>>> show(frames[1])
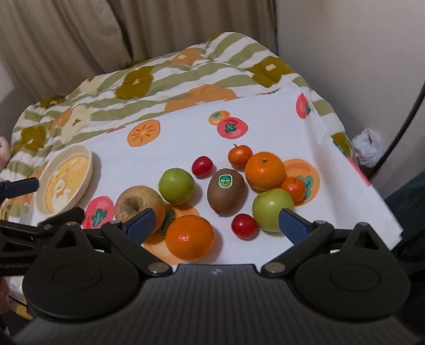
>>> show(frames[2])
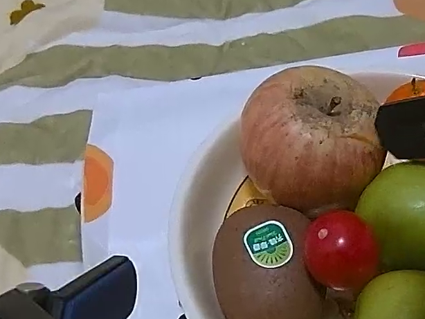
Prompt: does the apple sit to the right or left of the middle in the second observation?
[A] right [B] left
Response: [A]

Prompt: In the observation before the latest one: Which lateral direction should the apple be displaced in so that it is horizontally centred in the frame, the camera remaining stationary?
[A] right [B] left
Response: [A]

